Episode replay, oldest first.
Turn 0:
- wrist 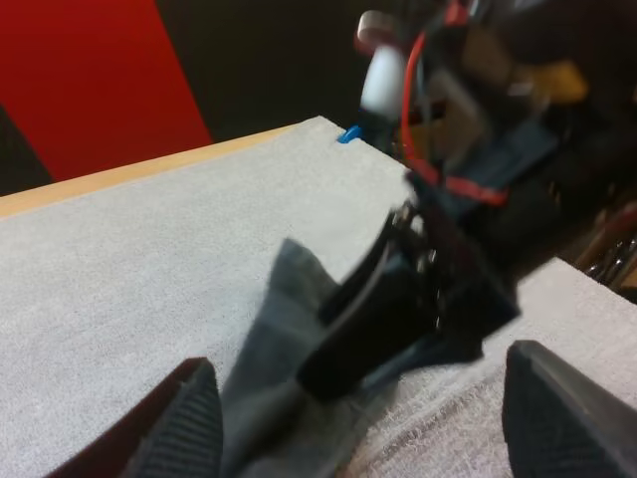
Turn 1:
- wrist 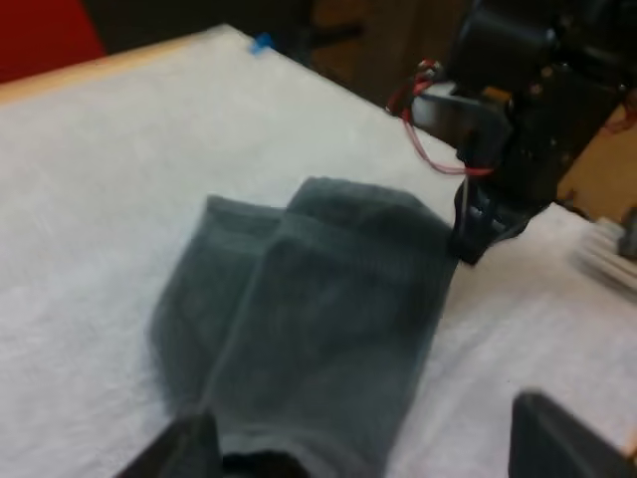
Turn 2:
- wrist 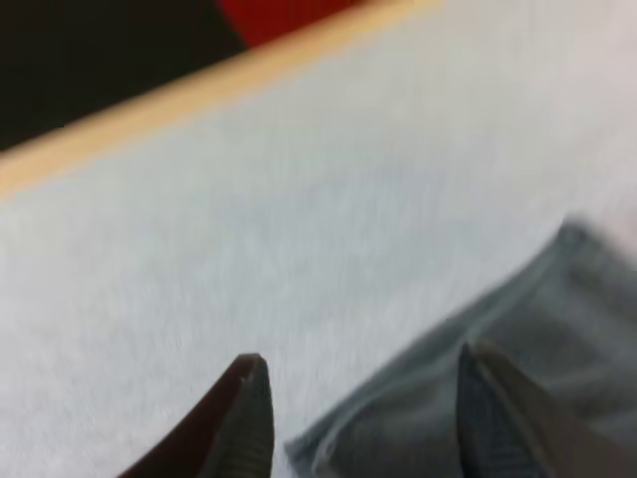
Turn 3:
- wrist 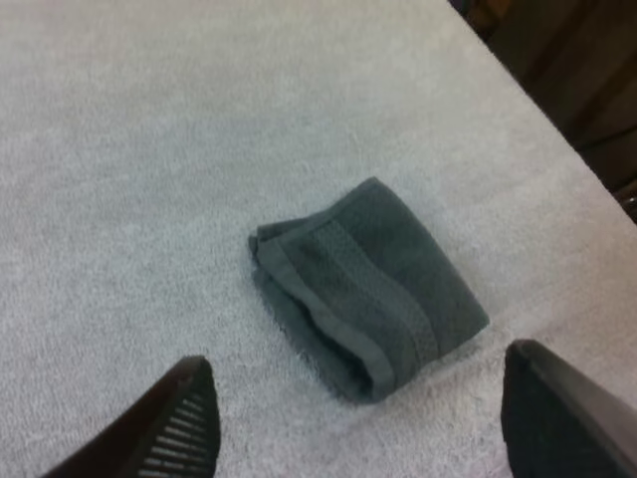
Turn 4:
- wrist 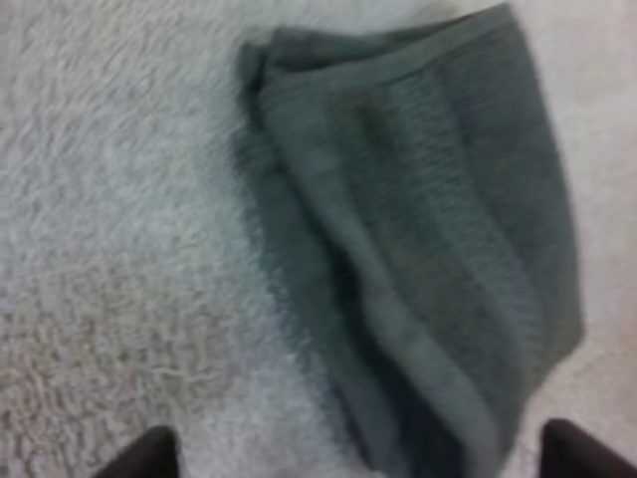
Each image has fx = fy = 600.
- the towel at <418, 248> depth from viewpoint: 14 cm
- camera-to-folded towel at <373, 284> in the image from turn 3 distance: 42 cm
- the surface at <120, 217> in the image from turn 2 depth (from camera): 42 cm
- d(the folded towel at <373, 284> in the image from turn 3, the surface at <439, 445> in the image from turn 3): 11 cm
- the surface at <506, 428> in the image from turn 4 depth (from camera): 19 cm
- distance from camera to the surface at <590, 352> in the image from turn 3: 46 cm
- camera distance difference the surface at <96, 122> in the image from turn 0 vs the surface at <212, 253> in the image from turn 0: 45 cm
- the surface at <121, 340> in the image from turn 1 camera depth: 36 cm
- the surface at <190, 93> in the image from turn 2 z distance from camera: 48 cm
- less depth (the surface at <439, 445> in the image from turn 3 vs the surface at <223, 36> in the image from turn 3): the surface at <439, 445> in the image from turn 3
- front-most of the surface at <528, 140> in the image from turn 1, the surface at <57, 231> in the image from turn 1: the surface at <528, 140> in the image from turn 1
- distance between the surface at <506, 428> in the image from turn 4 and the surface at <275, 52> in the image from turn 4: 13 cm
